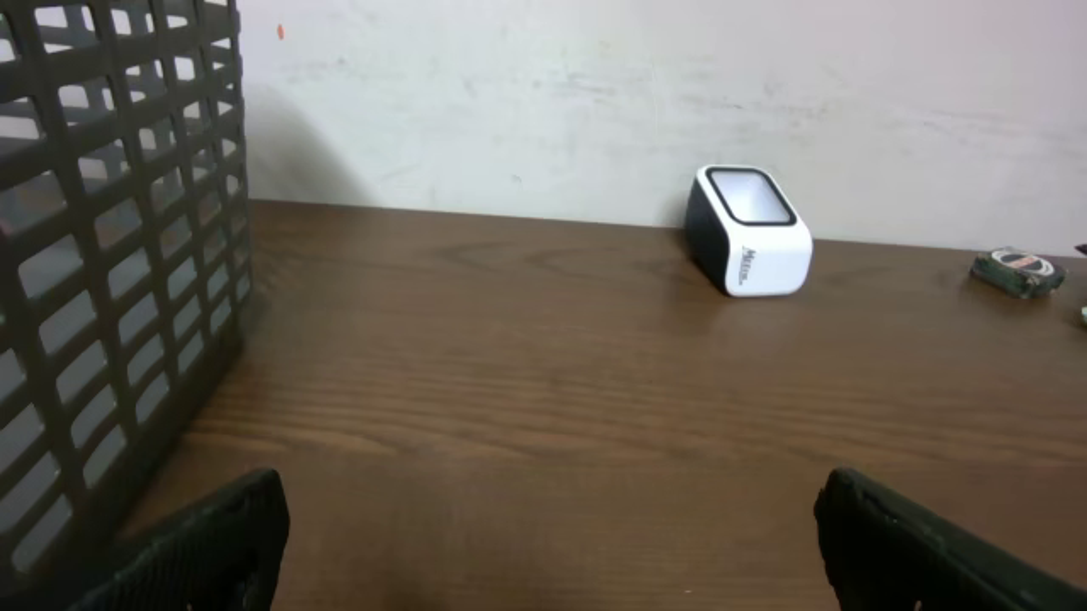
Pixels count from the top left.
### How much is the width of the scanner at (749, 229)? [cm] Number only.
11.9

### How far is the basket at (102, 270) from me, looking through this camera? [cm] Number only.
21.2

